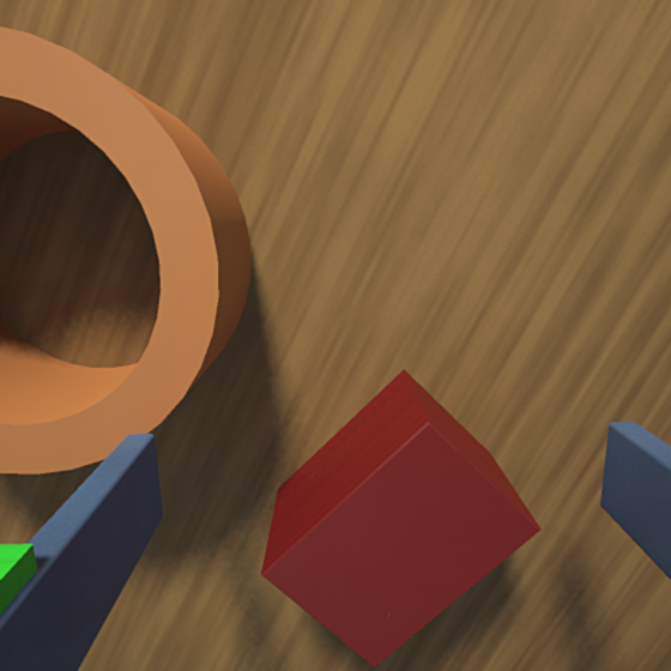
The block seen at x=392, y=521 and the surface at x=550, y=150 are 12.1 cm apart.
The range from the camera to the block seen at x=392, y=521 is 13.4 cm.
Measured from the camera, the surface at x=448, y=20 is 14.8 cm away.
